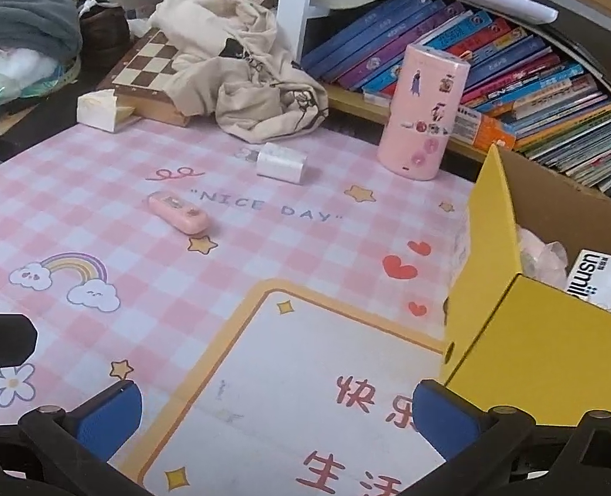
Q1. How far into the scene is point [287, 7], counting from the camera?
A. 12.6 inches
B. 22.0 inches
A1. B

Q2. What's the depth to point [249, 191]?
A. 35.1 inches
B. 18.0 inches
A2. B

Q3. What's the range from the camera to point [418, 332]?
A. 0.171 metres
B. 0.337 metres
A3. B

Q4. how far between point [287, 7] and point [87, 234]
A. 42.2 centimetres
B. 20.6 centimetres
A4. A

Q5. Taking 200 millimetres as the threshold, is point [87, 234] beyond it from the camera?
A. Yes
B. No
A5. A

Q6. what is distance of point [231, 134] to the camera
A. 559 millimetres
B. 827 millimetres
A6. A

